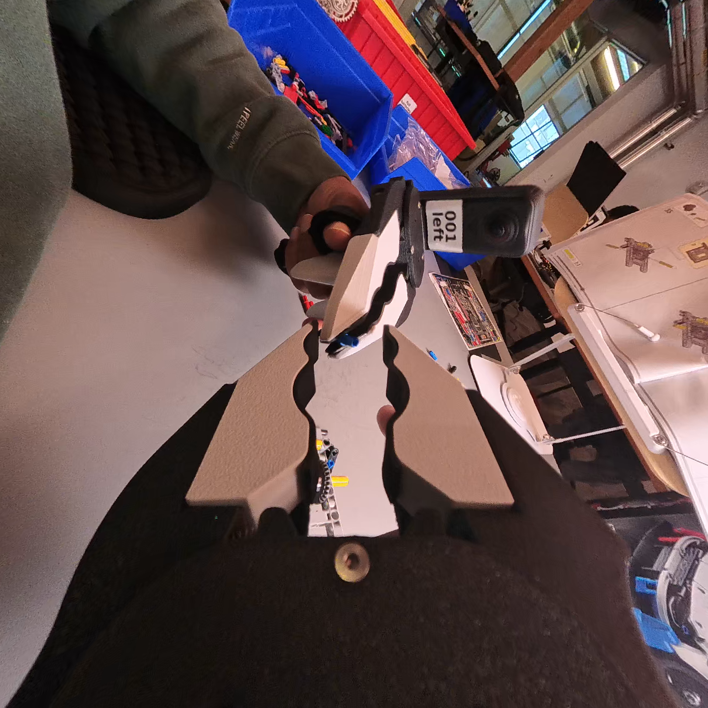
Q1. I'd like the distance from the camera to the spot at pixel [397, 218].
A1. 7.4 inches.

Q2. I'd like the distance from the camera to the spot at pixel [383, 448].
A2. 11.3 inches.

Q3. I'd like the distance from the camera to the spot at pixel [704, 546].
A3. 15.4 inches.

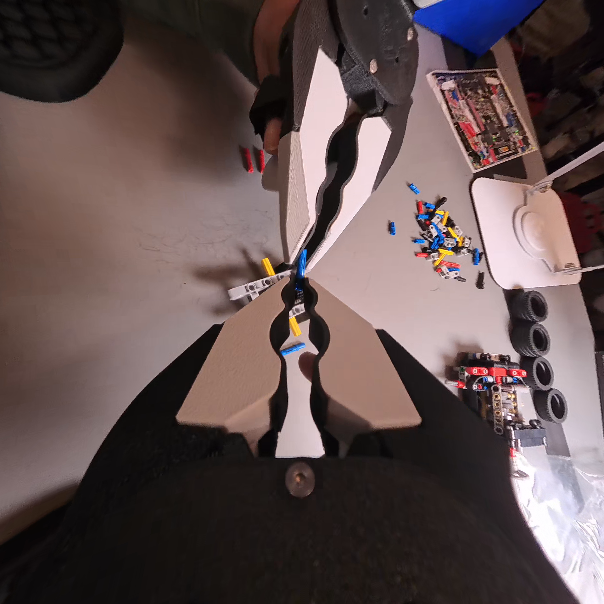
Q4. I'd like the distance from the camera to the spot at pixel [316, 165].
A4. 5.2 inches.

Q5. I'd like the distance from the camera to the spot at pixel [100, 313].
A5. 7.4 inches.

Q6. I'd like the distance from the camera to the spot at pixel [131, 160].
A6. 8.4 inches.

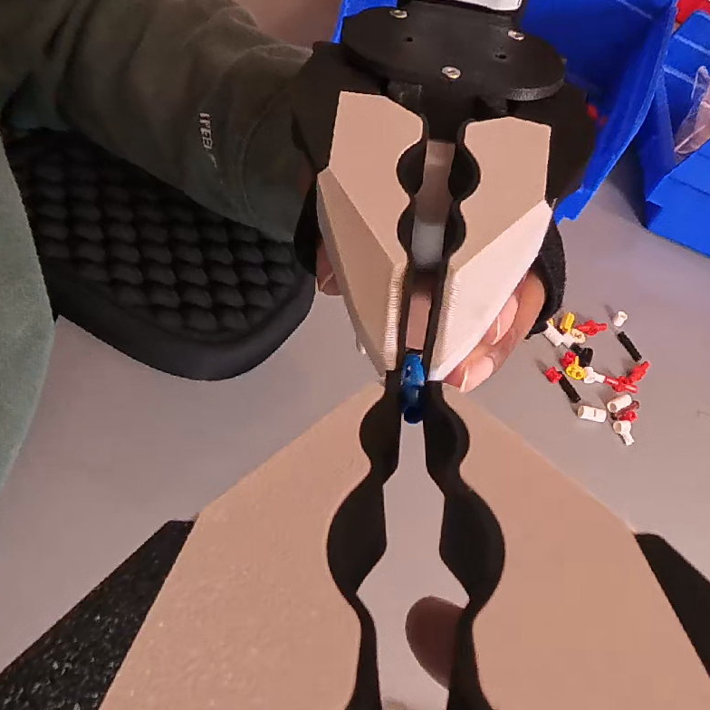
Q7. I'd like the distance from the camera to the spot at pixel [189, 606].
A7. 3.2 inches.

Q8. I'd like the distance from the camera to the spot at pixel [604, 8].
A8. 27.5 inches.

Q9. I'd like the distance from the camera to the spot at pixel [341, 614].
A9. 3.1 inches.

